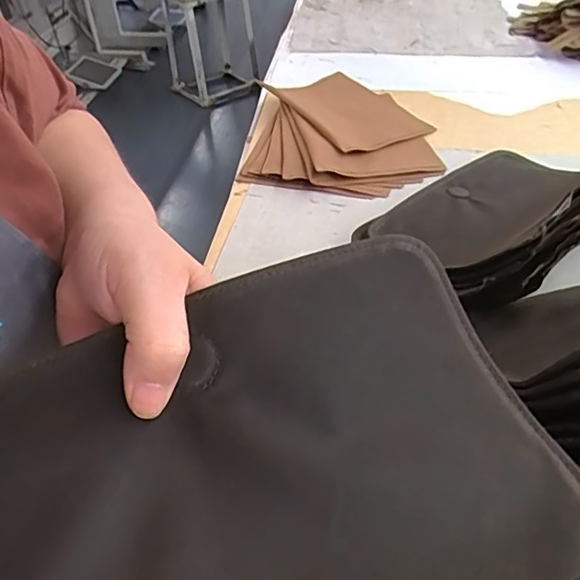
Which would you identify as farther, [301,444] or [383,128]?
[383,128]

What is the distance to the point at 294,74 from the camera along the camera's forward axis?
0.720 m

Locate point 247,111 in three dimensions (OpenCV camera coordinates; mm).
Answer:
(-188, -781, 2280)

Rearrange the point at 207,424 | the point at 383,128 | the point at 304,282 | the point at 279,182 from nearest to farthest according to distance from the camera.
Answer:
the point at 207,424 < the point at 304,282 < the point at 279,182 < the point at 383,128

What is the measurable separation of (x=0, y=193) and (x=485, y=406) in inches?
8.75

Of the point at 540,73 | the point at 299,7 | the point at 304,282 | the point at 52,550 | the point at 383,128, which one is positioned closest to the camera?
the point at 52,550

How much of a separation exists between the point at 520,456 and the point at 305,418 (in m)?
0.082

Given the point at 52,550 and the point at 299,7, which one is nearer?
the point at 52,550

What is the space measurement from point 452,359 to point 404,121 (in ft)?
1.565

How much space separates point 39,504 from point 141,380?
0.049m

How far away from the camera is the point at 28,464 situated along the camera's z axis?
17.0 centimetres

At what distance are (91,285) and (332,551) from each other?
128mm

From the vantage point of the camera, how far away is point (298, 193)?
520 millimetres

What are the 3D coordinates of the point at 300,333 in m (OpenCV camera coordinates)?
(0.004, 0.017, 0.200)

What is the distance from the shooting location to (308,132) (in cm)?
55.6

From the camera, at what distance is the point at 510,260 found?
328mm

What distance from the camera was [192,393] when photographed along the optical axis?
18.9cm

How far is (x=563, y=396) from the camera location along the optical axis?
237mm

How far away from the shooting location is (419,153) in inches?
22.23

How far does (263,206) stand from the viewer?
50.9 cm

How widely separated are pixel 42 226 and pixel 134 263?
88 mm

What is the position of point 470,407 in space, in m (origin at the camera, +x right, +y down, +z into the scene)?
(0.071, 0.046, 0.203)
